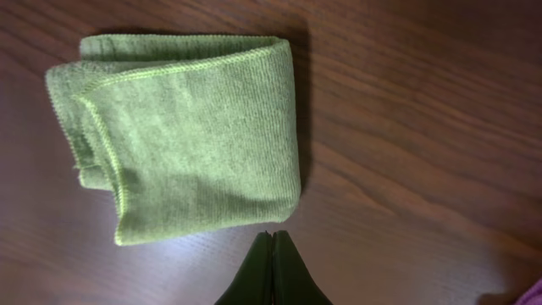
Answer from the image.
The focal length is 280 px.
<question>Estimate how far point <162, 16> lies from point <464, 185> in the physical scene. (Unit: cm)</question>
<answer>About 24.6 centimeters</answer>
<question>what is distance of point <146, 205> to the camera
(Unit: cm)</question>
<answer>About 18.7 centimeters</answer>
<question>From the camera's viewpoint, is point <318, 278> closer in than point <380, 44>? Answer yes or no.</question>
<answer>No</answer>
